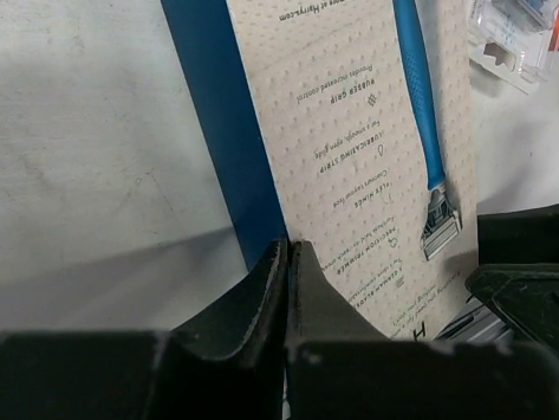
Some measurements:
sensor-to-spot at pixel (424, 196) distance (mm): 189
the spot at pixel (487, 232) z-depth (mm): 253
the spot at pixel (353, 62) to the spot at pixel (520, 53) dist (mm): 140
estimated depth of the spot at pixel (520, 53) (mm): 233
the spot at pixel (349, 298) or the spot at pixel (236, 31) nearer camera: spot at pixel (236, 31)
est. distance the spot at pixel (487, 232) to the spot at pixel (468, 260) (mm): 37
the spot at pixel (468, 260) vs the spot at pixel (353, 62) nearer: spot at pixel (353, 62)
